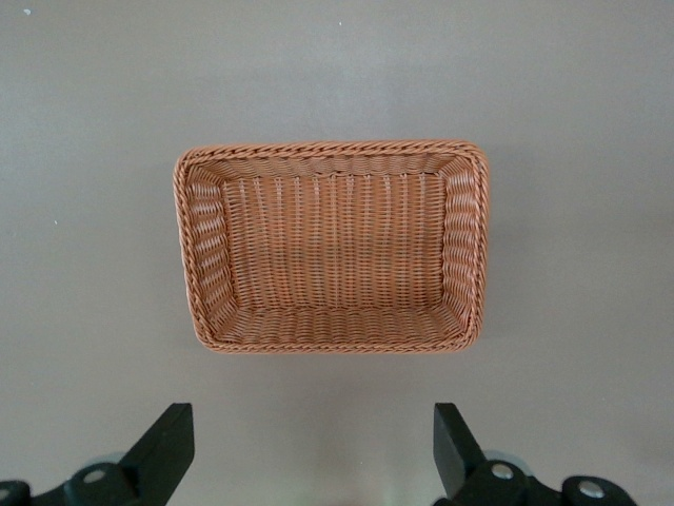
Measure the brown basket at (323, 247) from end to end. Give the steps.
Real span ≈ 34.2 cm
Opposite edges: (183, 247), (486, 245)
Span in pixels = √((486 − 183)² + (247 − 245)²) = 303 px
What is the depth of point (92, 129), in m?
0.498
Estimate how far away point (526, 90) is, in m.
0.472
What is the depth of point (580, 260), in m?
0.517
